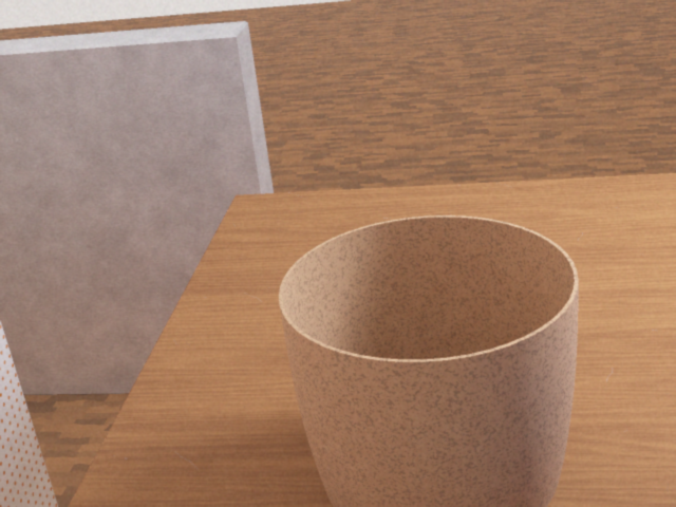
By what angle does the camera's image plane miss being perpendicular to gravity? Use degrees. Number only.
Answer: 63
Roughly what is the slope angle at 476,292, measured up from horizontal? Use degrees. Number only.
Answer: 88
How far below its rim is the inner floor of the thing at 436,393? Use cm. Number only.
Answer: 12
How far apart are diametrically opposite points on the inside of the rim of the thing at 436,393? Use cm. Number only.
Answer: 15
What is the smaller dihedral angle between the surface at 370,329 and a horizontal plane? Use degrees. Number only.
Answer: 86
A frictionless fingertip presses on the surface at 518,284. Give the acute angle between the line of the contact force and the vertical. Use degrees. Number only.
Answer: 88
